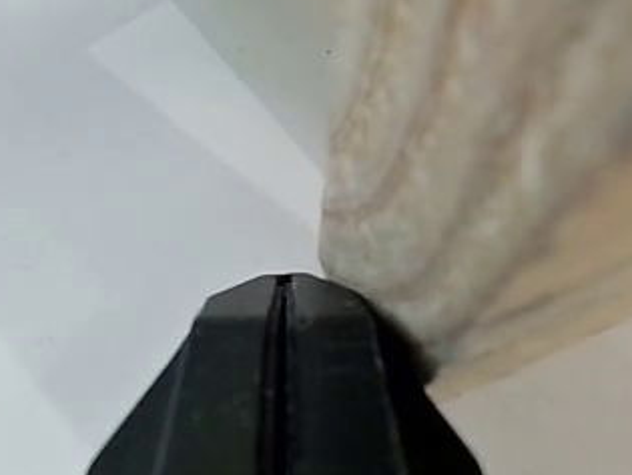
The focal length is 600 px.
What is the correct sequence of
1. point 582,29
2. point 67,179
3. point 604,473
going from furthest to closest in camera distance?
point 67,179 > point 604,473 > point 582,29

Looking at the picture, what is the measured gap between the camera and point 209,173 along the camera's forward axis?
12.5cm

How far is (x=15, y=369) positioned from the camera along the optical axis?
0.101 metres

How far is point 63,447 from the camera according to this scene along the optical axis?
0.094 metres

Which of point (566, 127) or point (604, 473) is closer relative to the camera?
point (566, 127)

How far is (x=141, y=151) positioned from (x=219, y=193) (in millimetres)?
21

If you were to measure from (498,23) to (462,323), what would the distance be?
0.034m

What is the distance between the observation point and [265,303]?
7.5 centimetres

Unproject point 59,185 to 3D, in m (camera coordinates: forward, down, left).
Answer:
(0.123, -0.011, 0.054)

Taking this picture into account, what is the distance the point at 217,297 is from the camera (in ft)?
0.256

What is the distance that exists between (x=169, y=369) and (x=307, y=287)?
0.87 inches

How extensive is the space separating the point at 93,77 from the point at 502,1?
10.9 cm

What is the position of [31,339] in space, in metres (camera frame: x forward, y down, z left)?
(0.104, 0.018, 0.050)

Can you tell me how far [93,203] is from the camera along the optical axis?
0.397 ft

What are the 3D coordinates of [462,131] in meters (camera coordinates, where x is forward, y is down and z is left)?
(0.067, -0.011, -0.016)

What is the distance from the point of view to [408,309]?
75 mm

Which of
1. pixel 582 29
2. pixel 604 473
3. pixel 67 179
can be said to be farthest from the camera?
pixel 67 179

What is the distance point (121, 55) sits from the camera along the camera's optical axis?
0.146 metres

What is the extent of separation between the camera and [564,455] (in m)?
0.097

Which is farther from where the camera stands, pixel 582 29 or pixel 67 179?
pixel 67 179

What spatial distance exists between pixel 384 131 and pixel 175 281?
0.057 meters

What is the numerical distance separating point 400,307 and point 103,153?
0.267 feet

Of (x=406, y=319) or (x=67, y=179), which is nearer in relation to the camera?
(x=406, y=319)
